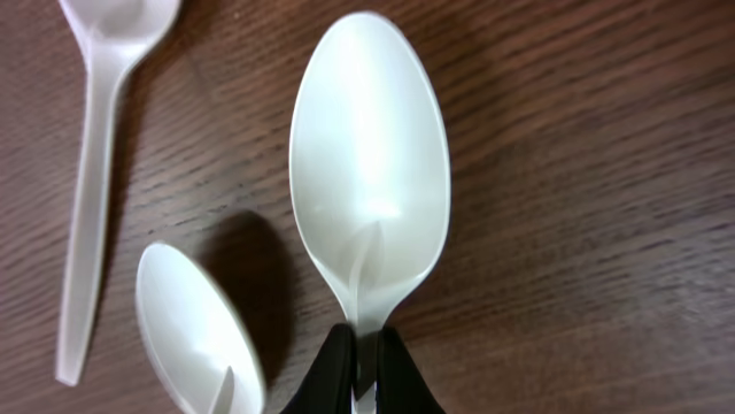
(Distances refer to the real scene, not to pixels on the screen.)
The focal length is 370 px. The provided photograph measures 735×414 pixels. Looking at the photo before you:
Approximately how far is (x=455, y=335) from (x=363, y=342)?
0.97 inches

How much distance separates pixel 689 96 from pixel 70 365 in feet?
0.624

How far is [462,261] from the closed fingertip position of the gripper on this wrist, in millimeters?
33

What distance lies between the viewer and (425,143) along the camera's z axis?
0.088 m

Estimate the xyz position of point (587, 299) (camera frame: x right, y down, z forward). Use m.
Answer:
(0.055, 0.023, 0.091)

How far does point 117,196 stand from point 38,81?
0.039 meters

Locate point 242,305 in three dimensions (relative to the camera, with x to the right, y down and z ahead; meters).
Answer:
(-0.035, 0.029, 0.108)

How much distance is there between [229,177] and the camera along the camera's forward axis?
101 mm

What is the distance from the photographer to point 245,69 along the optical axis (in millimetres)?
95

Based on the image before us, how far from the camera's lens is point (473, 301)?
96 mm

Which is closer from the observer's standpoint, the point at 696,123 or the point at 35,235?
the point at 696,123

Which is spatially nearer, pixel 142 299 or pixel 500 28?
pixel 500 28

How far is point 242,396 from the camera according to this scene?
10.6 cm

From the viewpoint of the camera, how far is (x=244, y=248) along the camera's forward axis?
10.5 centimetres

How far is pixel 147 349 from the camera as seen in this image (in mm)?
108

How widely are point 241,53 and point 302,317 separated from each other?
73 mm

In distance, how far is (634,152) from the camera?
83 mm

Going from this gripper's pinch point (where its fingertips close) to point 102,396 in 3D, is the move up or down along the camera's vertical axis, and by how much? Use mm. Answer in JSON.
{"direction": "down", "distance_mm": 29}

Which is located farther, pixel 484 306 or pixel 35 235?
pixel 35 235

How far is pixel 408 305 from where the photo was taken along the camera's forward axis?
99 millimetres

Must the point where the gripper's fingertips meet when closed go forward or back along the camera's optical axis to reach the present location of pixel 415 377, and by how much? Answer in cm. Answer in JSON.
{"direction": "back", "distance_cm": 2.9}

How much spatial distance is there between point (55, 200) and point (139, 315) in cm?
4.5

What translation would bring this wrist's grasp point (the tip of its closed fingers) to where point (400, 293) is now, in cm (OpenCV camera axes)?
(0.9, -1.2, 0.0)

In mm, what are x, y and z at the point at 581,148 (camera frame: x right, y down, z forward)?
(50, -13, 85)

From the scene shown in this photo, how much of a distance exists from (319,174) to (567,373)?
0.082 metres
